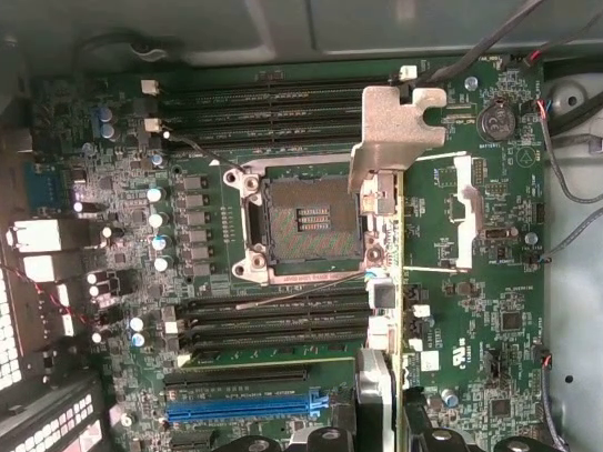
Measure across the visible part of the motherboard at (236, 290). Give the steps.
Physical span ≈ 29.1 cm
Endpoints: (64, 295), (541, 283)
Span in the image = √((541 - 64)² + (295 - 283)²) = 477 px
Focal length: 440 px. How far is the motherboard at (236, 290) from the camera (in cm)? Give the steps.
Distance = focal length × physical span / span in the image = 440 × 29.1 / 477 = 26.8 cm
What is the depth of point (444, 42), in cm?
24.2
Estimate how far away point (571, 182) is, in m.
0.285
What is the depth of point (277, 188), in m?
0.261
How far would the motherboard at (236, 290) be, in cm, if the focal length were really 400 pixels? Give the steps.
Distance = focal length × physical span / span in the image = 400 × 29.1 / 477 = 24.4 cm
